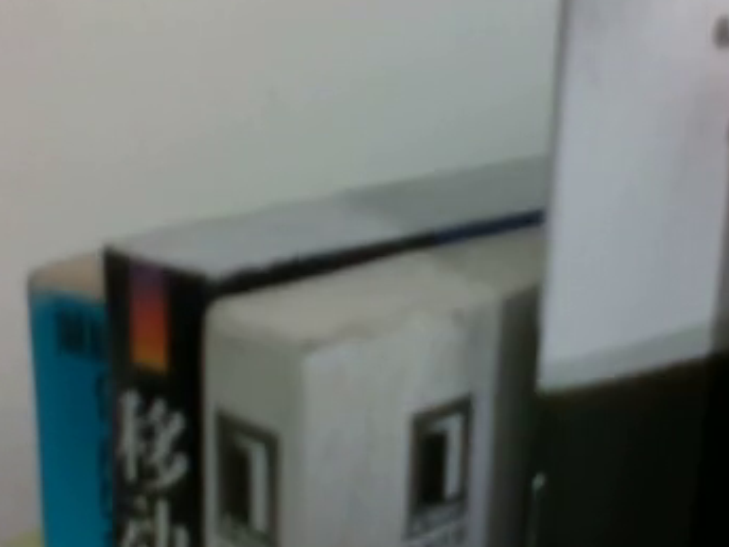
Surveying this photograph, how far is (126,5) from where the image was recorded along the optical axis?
52.7 cm

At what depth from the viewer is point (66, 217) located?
0.57 metres

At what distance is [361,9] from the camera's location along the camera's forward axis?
1.525ft

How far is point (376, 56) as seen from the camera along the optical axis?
0.46 meters

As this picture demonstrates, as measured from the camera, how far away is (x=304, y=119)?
484 millimetres

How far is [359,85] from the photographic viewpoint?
469 millimetres

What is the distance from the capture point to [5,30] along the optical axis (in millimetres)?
569

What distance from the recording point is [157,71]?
0.52 m

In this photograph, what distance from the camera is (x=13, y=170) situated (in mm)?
582
